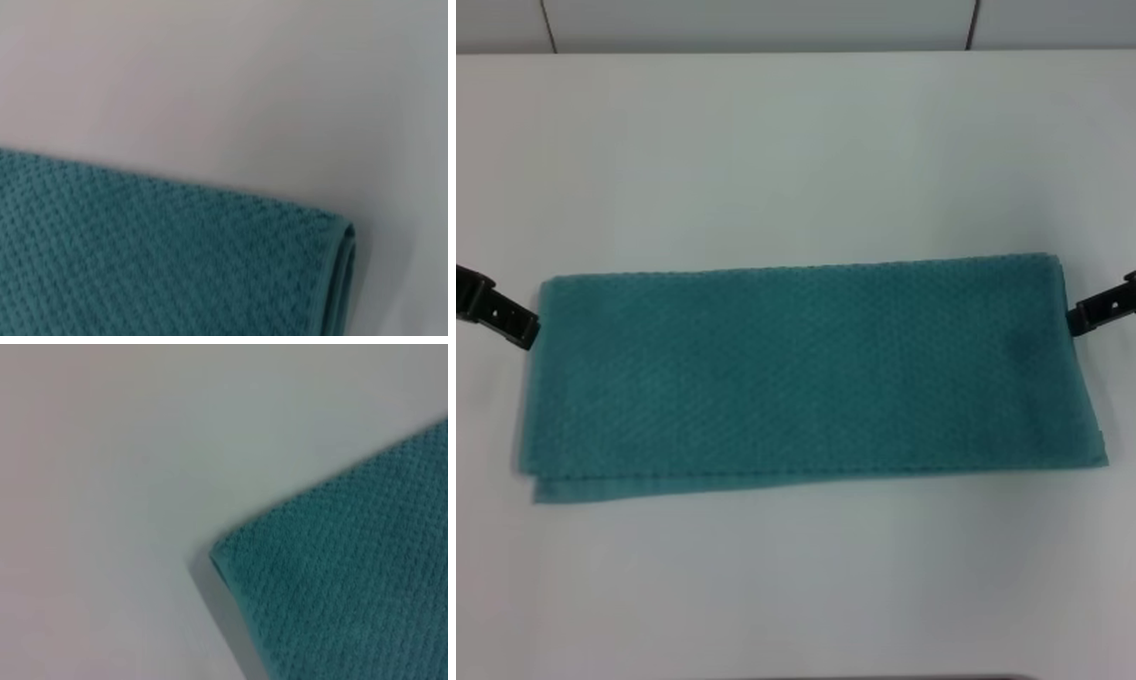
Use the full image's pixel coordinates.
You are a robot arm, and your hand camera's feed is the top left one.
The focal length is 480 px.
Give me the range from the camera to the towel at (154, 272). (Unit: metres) Roughly 0.246 metres from the viewpoint.
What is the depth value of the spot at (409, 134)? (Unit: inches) Somewhere near 10.0 inches.
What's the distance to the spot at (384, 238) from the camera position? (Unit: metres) 0.245 metres.
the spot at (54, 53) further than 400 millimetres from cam no
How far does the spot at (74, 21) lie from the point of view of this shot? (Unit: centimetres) Its depth is about 29.1 centimetres.
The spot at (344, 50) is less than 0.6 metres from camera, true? yes
